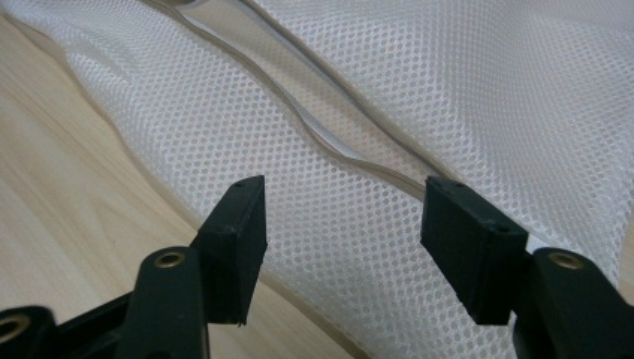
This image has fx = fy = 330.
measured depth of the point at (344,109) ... 6.5 inches
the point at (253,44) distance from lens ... 7.1 inches
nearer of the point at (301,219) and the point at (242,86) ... The point at (301,219)
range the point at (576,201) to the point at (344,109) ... 4.7 inches
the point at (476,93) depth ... 6.6 inches
